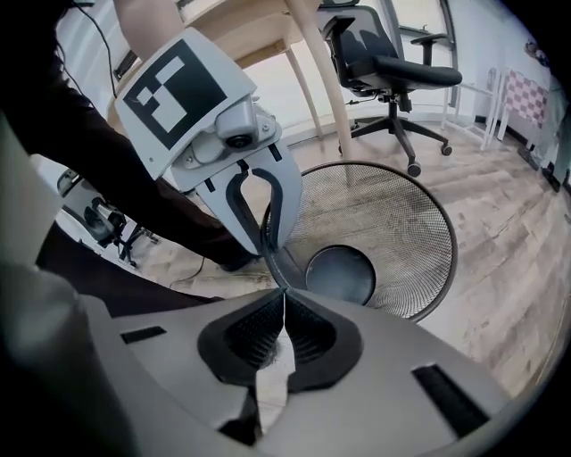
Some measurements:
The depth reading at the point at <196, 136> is 0.079m.
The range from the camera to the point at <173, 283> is 0.577m.
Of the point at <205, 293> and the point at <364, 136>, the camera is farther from the point at <364, 136>.
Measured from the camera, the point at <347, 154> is 0.440m away.
